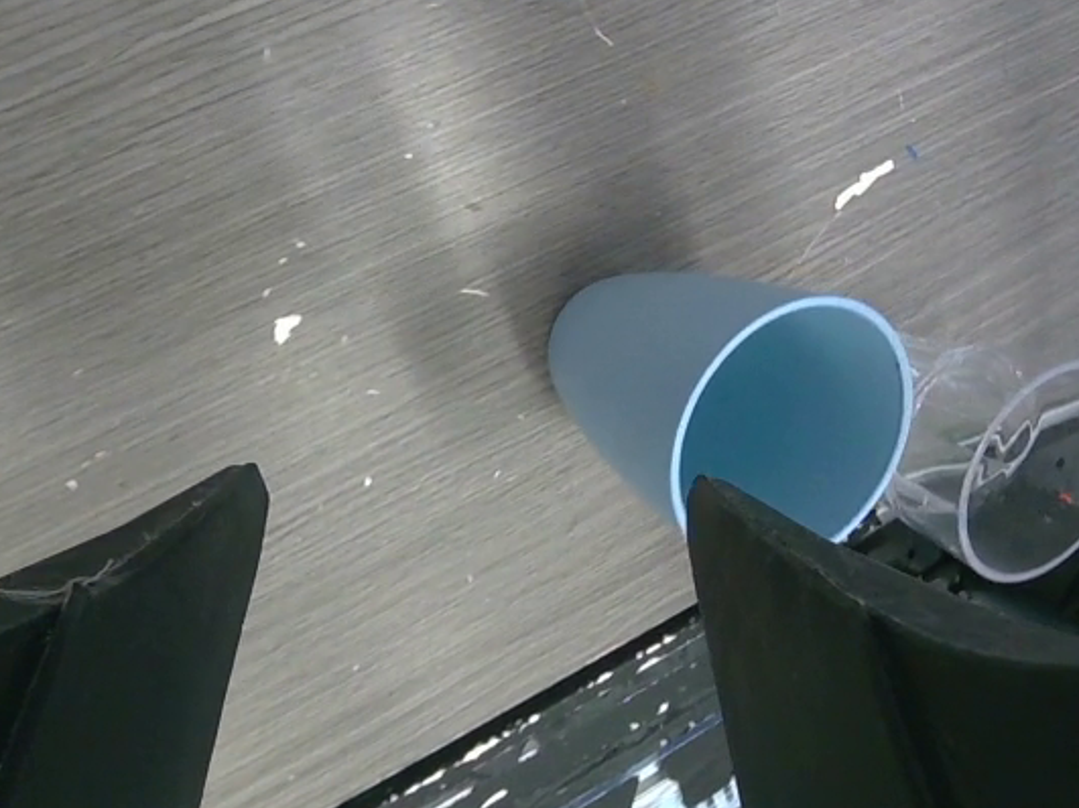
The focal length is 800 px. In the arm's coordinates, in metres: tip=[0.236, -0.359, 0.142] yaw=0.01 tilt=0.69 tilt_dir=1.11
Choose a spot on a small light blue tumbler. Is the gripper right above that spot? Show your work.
Small light blue tumbler: at (773, 390)
Going straight down, the gripper lands at: (341, 347)
Error right in the picture ≈ 0.130 m
Error up in the picture ≈ -0.010 m
Picture right, in the arm's axes = (cos(yaw), sin(yaw)) = (cos(0.01), sin(0.01)) = (1.000, 0.010)
Picture up, in the arm's axes = (-sin(yaw), cos(yaw)) = (-0.010, 1.000)
Move = error right × picture right + error up × picture up = 0.130 × (1.000, 0.010) + (-0.010) × (-0.010, 1.000) = (0.130, -0.009) m
New position = tip + move = (0.236, -0.359) + (0.130, -0.009) = (0.366, -0.368) m
Distance to move = √(0.130² + (-0.009)²) = 0.130 m
Lined up (within 0.02 m)? 0.130 ≥ 0.02, so no
